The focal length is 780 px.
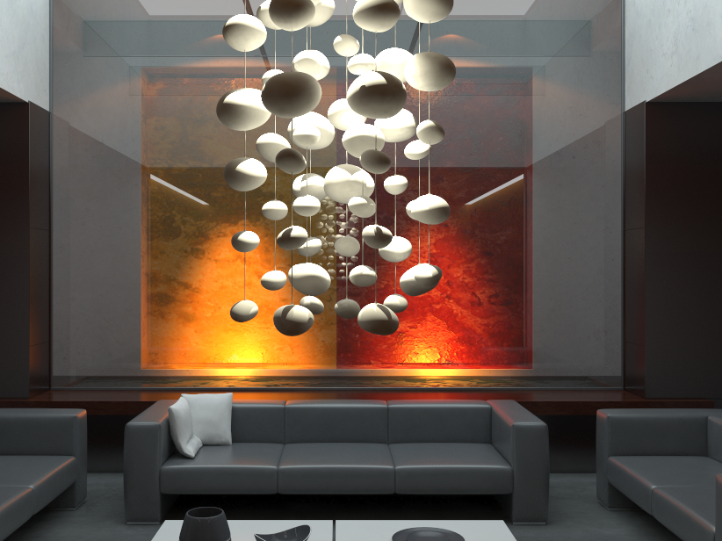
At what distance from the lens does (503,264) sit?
22.3 feet

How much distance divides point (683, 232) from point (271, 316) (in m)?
3.47

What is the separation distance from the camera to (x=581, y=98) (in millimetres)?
6833

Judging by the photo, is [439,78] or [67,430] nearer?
[439,78]

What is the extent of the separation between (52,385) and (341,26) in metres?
4.01

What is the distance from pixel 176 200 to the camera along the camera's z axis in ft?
22.1

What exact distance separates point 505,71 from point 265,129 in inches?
84.4

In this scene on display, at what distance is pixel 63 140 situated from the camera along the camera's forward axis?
6692mm

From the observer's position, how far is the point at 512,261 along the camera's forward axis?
6.81 metres

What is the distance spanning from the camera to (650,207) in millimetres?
6364

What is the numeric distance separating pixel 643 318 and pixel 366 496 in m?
2.68

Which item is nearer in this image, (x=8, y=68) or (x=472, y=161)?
(x=8, y=68)

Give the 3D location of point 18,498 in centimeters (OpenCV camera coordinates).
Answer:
(-191, 127, 428)

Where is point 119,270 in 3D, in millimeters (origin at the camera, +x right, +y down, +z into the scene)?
(-2096, 4, 6707)

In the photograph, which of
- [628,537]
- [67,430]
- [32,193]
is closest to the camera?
[628,537]

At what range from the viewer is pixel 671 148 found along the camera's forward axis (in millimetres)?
6370

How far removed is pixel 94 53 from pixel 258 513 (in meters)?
4.15

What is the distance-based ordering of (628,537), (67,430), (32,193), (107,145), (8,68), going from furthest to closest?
(107,145), (32,193), (8,68), (67,430), (628,537)

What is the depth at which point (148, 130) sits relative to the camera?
671cm

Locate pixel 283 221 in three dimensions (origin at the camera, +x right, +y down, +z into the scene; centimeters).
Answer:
(-68, -42, 675)

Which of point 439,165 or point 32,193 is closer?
point 32,193

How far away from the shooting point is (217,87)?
6734 millimetres

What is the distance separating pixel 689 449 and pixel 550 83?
3.24 metres
